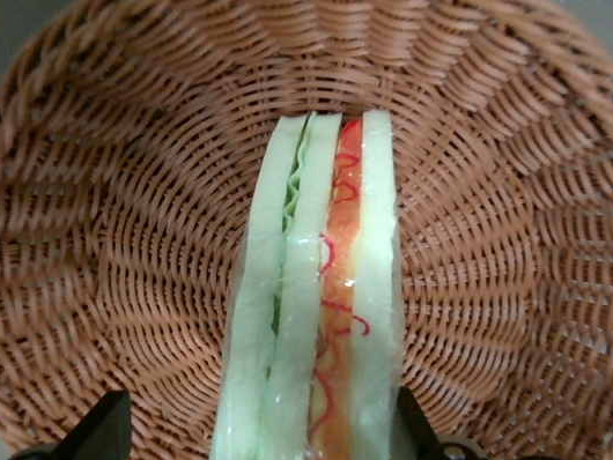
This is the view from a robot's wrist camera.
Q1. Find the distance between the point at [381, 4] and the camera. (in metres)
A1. 0.158 m

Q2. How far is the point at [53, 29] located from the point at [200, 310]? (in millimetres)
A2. 135 mm

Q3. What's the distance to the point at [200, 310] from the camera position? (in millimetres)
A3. 227 mm

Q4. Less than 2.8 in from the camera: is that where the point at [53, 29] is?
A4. no

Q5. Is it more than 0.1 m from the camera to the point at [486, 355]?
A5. yes

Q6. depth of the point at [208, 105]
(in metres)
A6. 0.202 m

